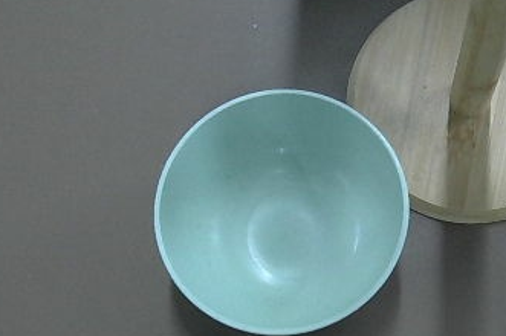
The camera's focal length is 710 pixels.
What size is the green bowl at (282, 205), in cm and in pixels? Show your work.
Physical size ≈ 13.3 cm
Edge pixels: (155, 212), (408, 212)
Size in pixels = 408 - 155 = 253 px
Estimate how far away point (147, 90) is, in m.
0.448
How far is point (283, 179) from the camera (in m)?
0.418
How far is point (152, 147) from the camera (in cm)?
44.0
